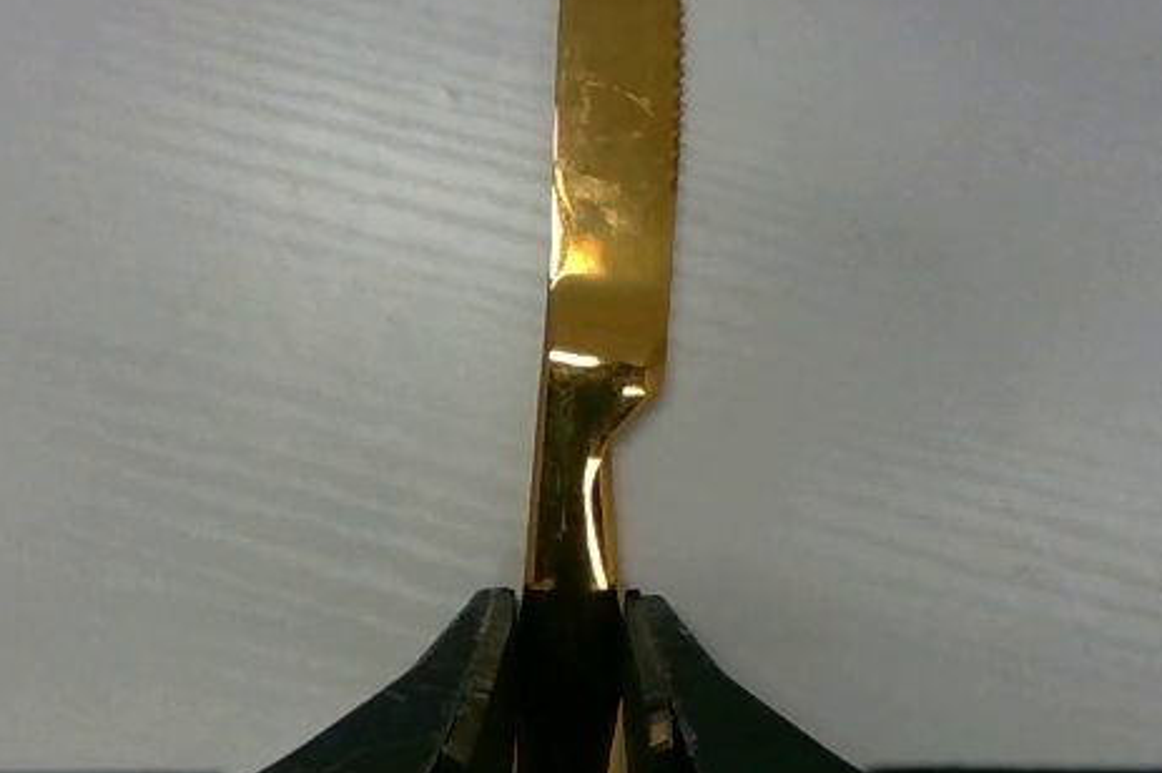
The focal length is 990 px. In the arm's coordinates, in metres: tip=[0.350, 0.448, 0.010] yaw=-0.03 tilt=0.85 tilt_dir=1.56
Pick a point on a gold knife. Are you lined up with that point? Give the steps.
Gold knife: at (618, 56)
Going straight down, the gripper lands at: (568, 616)
Gap right in the image ≈ 0.009 m
Gap up in the image ≈ 0.083 m
Image right, in the arm's axes = (cos(yaw), sin(yaw)) = (cos(-0.03), sin(-0.03)) = (1.000, -0.030)
Image up, in the arm's axes = (-sin(yaw), cos(yaw)) = (0.030, 1.000)
Move = gap right × image right + gap up × image up = 0.009 × (1.000, -0.030) + 0.083 × (0.030, 1.000) = (0.011, 0.083) m
Target = tip + move = (0.350, 0.448) + (0.011, 0.083) = (0.361, 0.531) m
Length of the move = √(0.011² + 0.083²) = 0.084 m
Lined up (within 0.02 m)? 0.084 ≥ 0.02, so no
